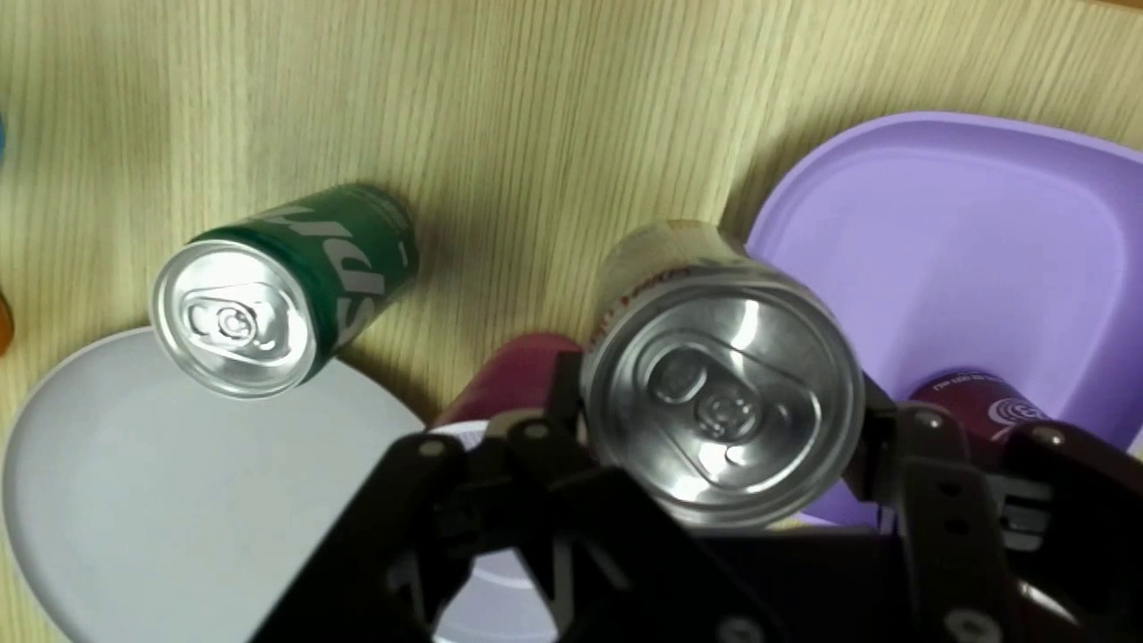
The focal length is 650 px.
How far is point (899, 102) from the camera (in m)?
0.268
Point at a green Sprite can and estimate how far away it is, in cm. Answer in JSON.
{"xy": [299, 283], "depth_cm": 19.9}
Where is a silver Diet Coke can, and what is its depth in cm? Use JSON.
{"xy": [713, 394], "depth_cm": 13.0}
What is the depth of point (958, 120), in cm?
25.3
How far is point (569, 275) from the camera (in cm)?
30.3
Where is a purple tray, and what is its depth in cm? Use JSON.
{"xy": [963, 241], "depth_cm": 28.4}
